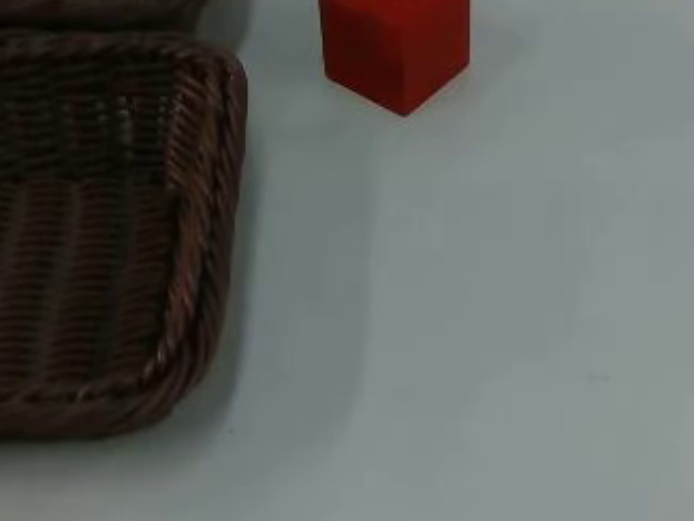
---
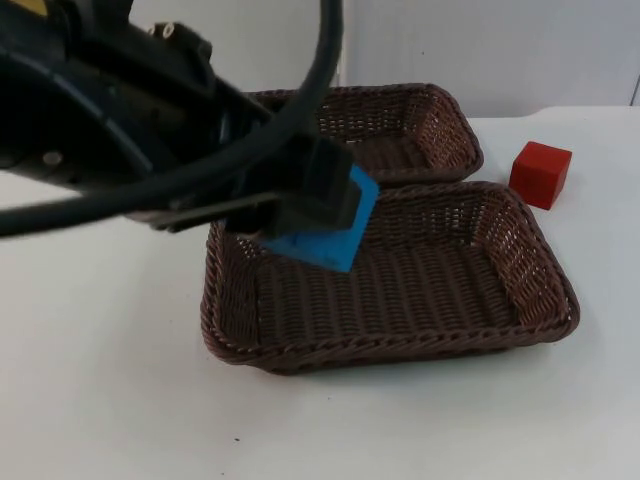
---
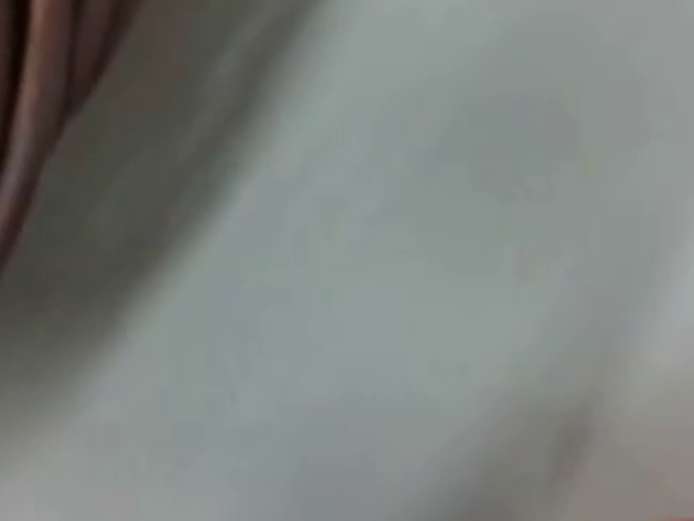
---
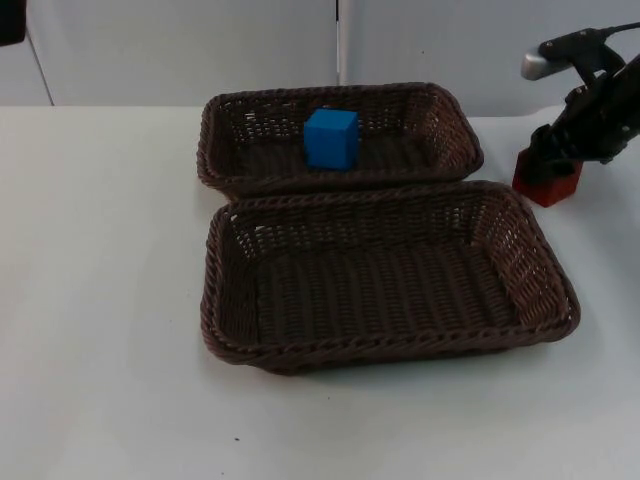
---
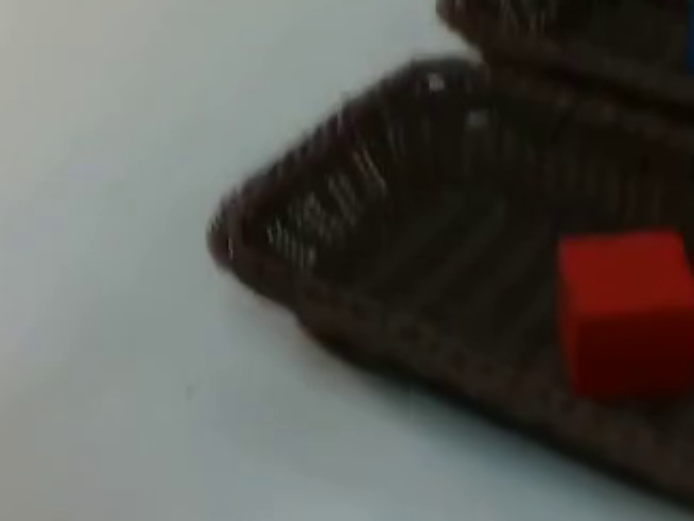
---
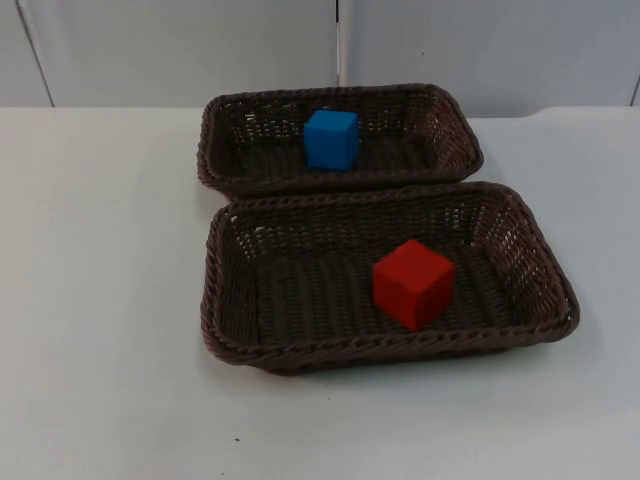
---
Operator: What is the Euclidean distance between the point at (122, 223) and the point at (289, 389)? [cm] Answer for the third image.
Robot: 3 cm
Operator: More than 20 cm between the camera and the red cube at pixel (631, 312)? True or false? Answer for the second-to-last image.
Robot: true
